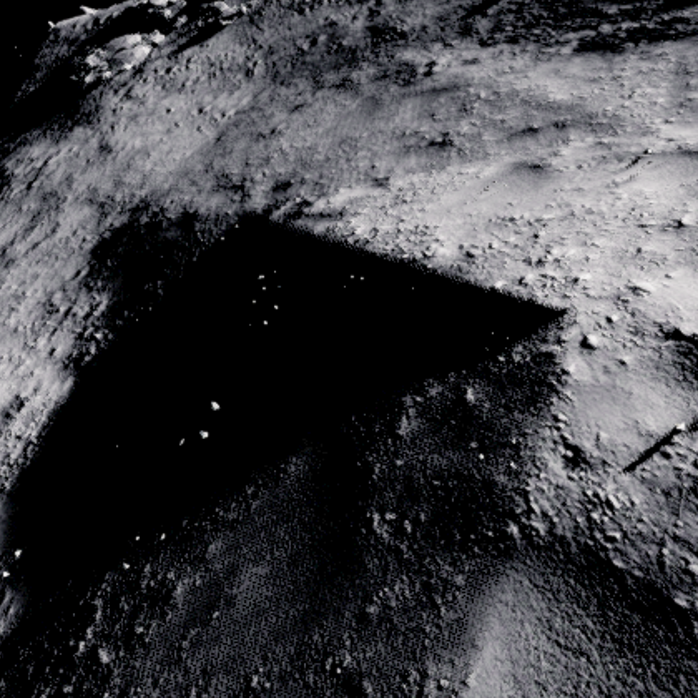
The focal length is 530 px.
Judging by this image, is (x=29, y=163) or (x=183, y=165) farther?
(x=29, y=163)

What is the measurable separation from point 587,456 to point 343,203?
5.51 m

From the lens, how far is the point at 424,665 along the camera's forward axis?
1824 mm

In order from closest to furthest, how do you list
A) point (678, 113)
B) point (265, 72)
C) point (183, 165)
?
point (678, 113) → point (183, 165) → point (265, 72)

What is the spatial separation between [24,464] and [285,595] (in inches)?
213

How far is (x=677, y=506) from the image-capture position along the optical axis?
1779 millimetres

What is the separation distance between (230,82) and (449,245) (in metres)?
13.8

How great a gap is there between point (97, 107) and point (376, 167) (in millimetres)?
14170

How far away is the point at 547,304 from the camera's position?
2.98m

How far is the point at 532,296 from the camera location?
311 cm

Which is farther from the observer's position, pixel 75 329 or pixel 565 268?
pixel 75 329

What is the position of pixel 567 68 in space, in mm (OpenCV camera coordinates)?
(3218, -4065, 7619)

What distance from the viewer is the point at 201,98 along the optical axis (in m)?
15.5

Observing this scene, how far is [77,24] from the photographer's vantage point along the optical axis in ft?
93.8

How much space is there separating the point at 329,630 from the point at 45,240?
11.9 m

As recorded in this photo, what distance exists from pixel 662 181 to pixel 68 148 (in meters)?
16.2

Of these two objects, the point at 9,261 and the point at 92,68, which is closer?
the point at 9,261

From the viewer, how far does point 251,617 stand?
259 cm

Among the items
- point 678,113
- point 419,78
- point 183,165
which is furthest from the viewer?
point 183,165

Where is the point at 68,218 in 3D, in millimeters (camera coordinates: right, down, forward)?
(-5975, -2799, 12382)

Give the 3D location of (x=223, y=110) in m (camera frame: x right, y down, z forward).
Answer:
(-3.10, -6.08, 14.31)

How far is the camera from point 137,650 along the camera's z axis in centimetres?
297

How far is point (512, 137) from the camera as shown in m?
6.63
